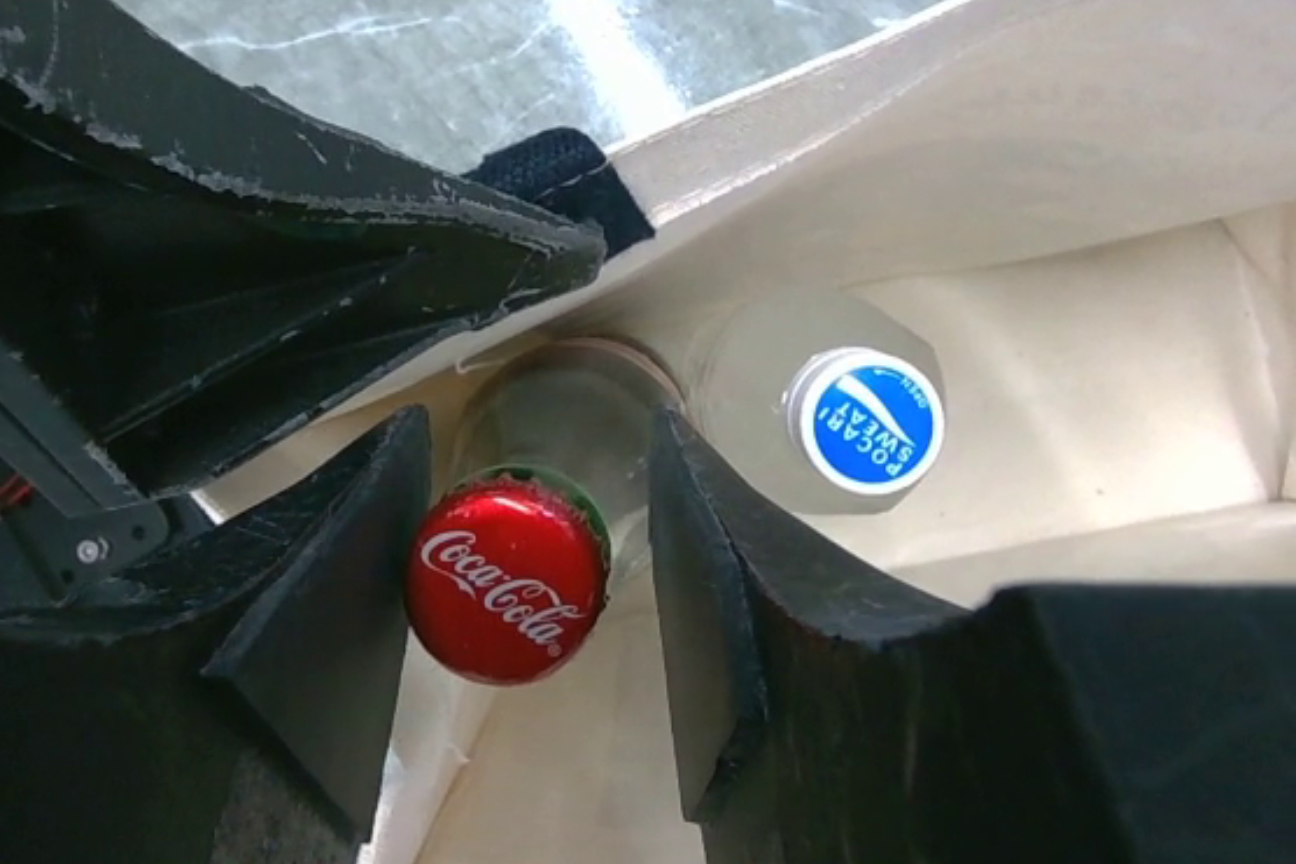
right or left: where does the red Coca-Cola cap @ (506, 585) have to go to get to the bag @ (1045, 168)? right
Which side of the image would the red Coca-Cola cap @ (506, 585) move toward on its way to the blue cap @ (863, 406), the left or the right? right
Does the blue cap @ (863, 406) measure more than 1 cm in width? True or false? true
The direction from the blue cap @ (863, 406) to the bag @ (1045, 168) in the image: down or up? up
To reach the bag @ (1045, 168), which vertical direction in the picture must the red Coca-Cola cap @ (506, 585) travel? up
